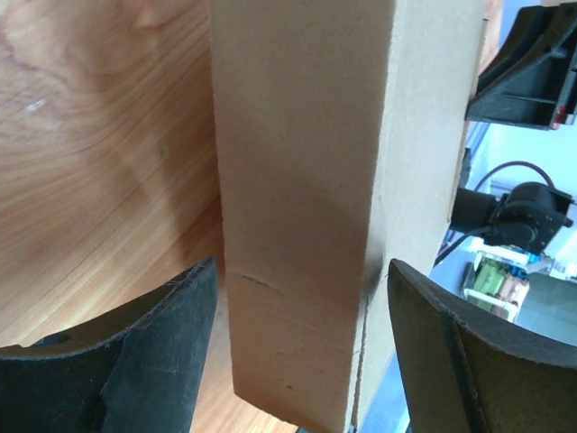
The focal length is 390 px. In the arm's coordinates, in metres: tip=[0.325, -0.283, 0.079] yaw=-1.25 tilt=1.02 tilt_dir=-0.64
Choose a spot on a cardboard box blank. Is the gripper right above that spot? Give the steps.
Cardboard box blank: at (344, 74)
Where the gripper would land: (301, 265)
Offset right in the image: about -0.010 m (measured parallel to the ground, though from here the point appears right of the landing spot)
Offset up in the image: about 0.070 m
Image right, in the arm's axes = (cos(yaw), sin(yaw)) = (cos(-1.25), sin(-1.25)) = (0.315, -0.949)
Image up, in the arm's axes = (-sin(yaw), cos(yaw)) = (0.949, 0.315)
Move = offset right * image right + offset up * image up = -0.010 * (0.315, -0.949) + 0.070 * (0.949, 0.315) = (0.063, 0.032) m
Target = tip + move = (0.325, -0.283) + (0.063, 0.032) = (0.388, -0.251) m
Distance to move = sqrt(0.063^2 + 0.032^2) = 0.071 m
Lined up (within 0.02 m)? 0.071 >= 0.02, so no
